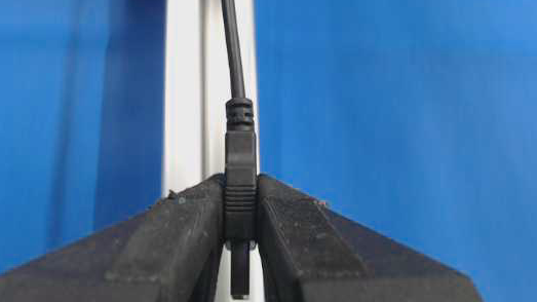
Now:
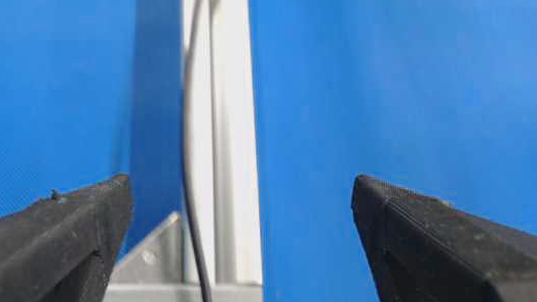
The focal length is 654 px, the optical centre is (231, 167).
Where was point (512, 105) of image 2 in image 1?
out of view
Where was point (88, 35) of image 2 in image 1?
hidden
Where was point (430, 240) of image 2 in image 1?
on the gripper
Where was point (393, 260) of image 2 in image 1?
on the gripper
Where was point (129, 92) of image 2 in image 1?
out of view
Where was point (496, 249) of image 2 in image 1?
on the gripper
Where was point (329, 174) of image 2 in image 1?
out of view
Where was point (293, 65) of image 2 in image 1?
out of view
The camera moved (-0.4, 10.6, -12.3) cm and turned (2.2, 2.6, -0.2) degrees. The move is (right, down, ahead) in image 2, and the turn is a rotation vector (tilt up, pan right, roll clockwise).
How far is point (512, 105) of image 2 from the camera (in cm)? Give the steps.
Match in image 1: out of view, so can't triangulate
Estimated depth ~ 33.4 cm
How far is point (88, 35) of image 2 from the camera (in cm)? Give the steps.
Match in image 1: hidden, so can't triangulate
Estimated depth ~ 31.5 cm
